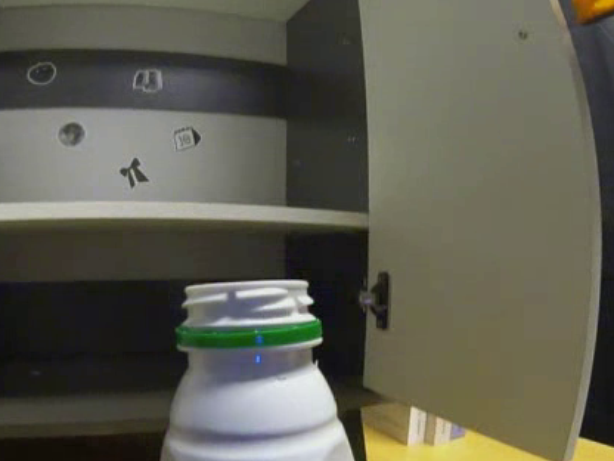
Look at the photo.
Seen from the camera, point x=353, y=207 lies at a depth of 58 centimeters.
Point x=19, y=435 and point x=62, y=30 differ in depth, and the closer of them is point x=19, y=435.
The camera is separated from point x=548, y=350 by 30 centimeters.
